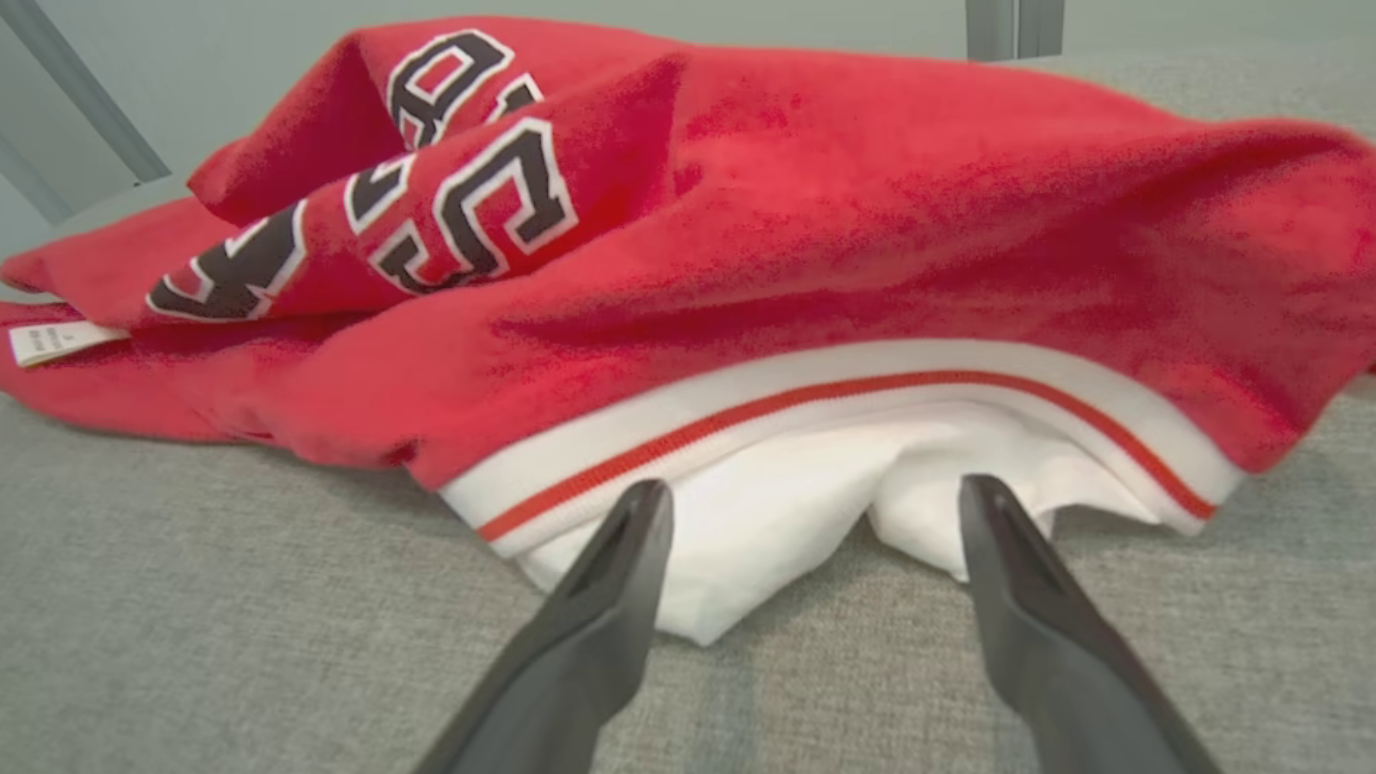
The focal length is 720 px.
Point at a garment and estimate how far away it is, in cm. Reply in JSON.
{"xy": [688, 262], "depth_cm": 11.2}
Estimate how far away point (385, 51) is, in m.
0.190
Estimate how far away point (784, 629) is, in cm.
13.1
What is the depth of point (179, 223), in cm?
26.9
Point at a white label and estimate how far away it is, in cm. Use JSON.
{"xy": [44, 343], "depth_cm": 23.5}
